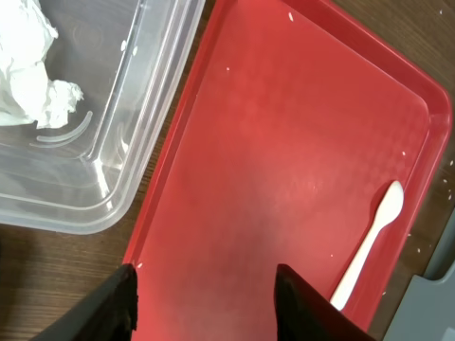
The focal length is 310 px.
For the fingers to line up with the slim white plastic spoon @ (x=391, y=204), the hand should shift 8 inches to the right.
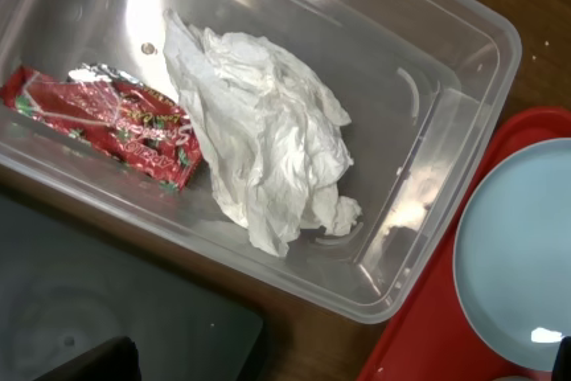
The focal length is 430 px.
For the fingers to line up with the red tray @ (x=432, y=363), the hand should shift 3 inches to the right.
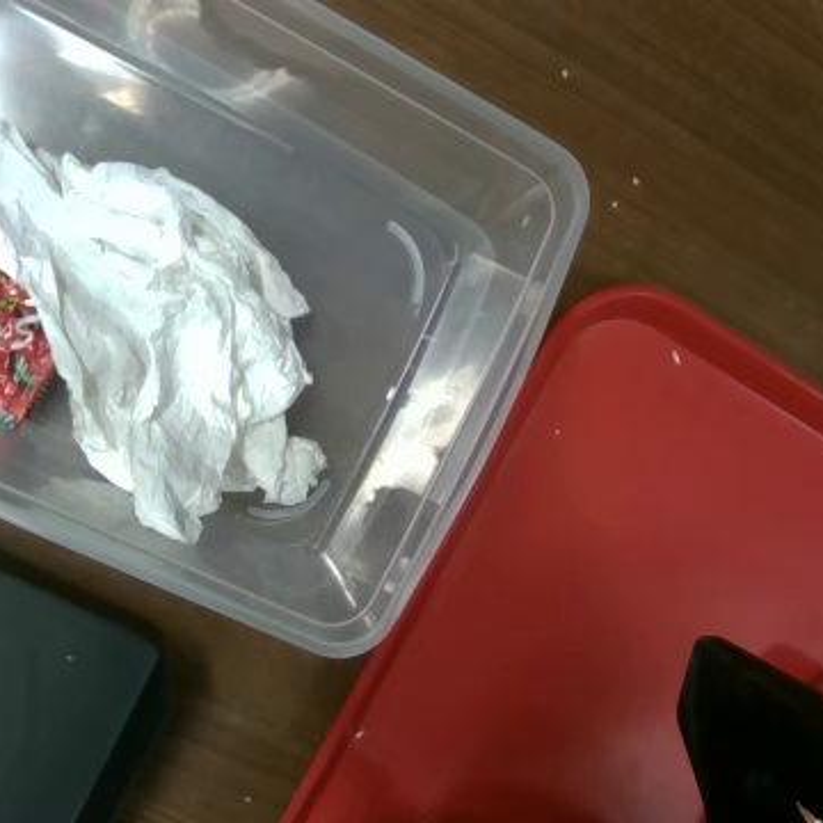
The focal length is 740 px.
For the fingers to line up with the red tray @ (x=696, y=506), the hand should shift 7 inches to the right.
